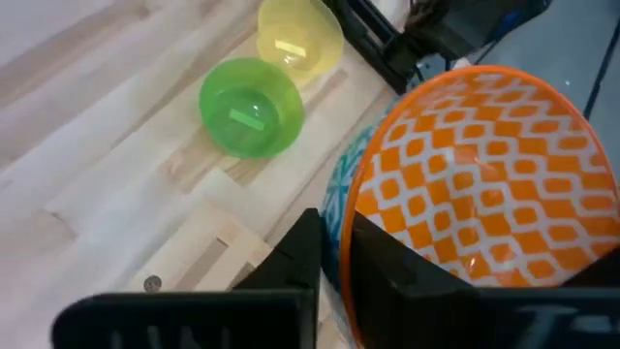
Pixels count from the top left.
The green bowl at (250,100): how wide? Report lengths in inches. Around 4.7 inches.
